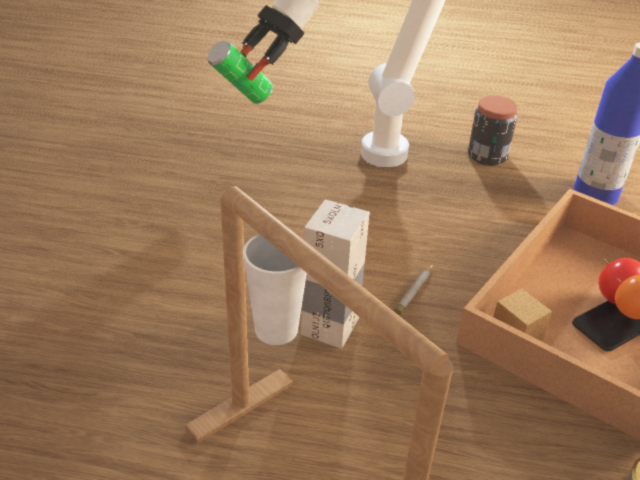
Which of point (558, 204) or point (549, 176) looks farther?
point (549, 176)

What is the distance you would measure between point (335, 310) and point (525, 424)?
12.14 inches

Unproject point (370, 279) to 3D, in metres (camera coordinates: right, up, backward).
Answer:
(0.085, -0.067, -1.254)

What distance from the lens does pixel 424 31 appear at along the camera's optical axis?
136.3 cm

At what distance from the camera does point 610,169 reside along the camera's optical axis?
1389 millimetres

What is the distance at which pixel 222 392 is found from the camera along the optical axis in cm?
105.6

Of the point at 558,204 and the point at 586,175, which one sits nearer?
the point at 558,204

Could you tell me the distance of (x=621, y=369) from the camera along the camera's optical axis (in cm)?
111.4

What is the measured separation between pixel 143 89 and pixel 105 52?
229 mm

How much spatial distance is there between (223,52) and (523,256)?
0.63 metres

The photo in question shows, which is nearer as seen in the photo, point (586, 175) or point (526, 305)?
point (526, 305)

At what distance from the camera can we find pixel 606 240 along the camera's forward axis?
4.420ft

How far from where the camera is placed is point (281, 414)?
3.380 feet

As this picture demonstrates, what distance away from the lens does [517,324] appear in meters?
1.11

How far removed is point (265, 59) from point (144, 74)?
565 millimetres

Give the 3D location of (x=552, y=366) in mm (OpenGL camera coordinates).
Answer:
(328, -178, -1050)

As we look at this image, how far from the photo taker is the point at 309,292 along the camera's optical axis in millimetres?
1085
